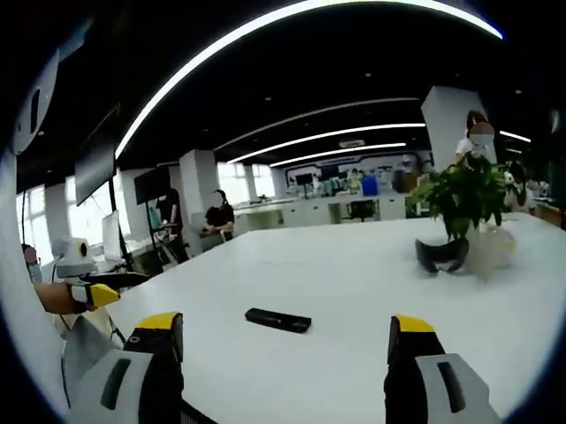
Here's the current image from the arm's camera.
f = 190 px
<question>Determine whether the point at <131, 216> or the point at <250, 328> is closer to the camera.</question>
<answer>the point at <250, 328></answer>
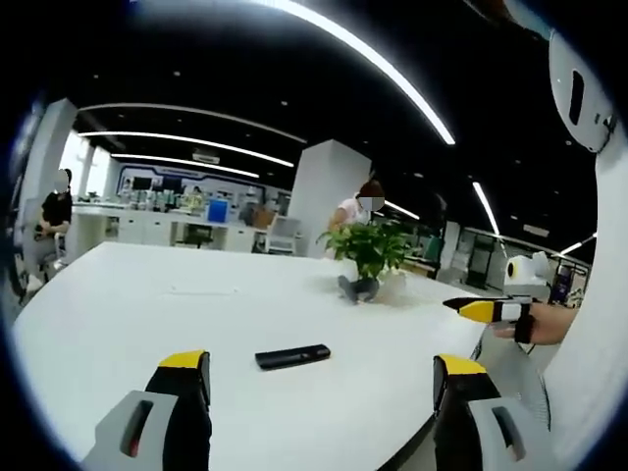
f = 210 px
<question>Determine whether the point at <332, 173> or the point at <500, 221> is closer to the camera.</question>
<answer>the point at <332, 173></answer>
